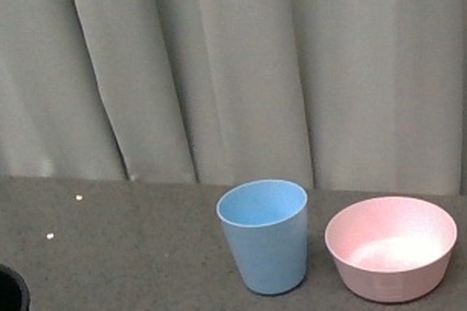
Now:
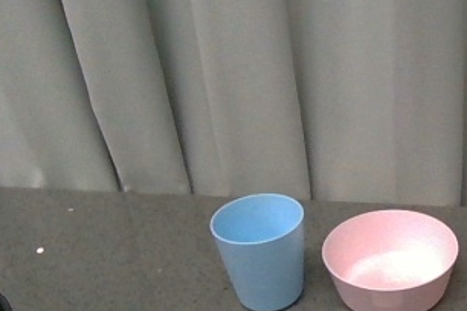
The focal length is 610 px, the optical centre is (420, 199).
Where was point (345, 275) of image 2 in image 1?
[348, 258]
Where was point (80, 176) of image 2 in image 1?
[88, 165]
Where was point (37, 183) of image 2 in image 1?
[46, 172]
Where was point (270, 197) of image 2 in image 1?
[275, 183]
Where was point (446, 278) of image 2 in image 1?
[445, 262]
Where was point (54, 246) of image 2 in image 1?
[63, 232]
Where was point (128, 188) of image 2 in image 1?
[135, 177]
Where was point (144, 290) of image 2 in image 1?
[151, 274]
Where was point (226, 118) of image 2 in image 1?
[231, 108]
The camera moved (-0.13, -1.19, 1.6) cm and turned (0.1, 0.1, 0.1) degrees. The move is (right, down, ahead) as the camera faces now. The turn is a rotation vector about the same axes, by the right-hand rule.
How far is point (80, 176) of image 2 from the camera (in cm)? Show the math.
Same point in image 1: (88, 165)
Lens distortion: small
Corrected for the turn = (88, 165) rotated by (-0.1, -0.1, -0.1) degrees = (87, 167)
Disparity in y = 167 - 176 = -9 px, too small to triangulate
Depth ≈ 70.9 cm
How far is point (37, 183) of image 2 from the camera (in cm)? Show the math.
Same point in image 1: (46, 172)
Lens distortion: too large to triangulate
Depth ≈ 72.5 cm
